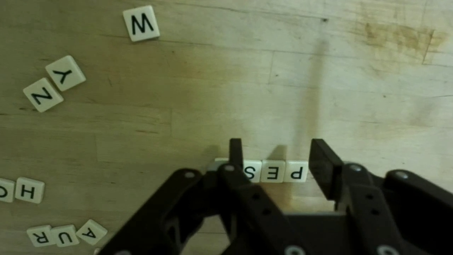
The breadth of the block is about 0.7 inches.
